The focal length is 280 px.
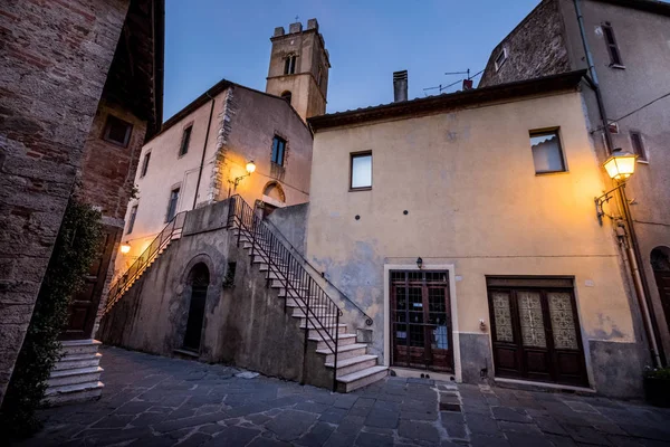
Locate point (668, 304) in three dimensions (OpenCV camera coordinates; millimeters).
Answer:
(7568, 1838, 6363)

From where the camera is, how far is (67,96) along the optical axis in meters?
4.41

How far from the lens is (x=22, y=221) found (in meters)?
3.73

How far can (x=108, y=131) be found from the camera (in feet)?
22.3

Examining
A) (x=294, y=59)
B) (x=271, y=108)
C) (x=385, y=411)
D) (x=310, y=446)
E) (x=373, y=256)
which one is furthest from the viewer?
(x=294, y=59)

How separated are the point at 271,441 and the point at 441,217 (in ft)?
20.9

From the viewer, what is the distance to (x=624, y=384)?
5734 mm

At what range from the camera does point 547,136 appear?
25.2ft

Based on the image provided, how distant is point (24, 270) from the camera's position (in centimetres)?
370

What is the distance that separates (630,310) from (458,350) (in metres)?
3.67

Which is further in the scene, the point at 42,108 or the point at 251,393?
the point at 251,393

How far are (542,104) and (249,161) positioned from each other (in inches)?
445

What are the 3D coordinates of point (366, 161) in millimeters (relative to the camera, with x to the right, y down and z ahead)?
(1048, -2040, 9227)

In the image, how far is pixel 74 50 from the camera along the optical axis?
4.61 m

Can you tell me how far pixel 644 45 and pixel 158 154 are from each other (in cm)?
2111

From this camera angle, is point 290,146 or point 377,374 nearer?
point 377,374

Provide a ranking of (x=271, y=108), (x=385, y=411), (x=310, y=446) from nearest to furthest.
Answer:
(x=310, y=446) → (x=385, y=411) → (x=271, y=108)

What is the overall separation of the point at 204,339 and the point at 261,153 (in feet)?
29.7

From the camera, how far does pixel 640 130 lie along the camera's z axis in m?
7.52

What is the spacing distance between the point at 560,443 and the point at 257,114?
15121mm

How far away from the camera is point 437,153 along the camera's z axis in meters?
8.32

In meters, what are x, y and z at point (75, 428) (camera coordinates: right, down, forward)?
(-3.51, 2.77, 3.79)

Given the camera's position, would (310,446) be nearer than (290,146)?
Yes
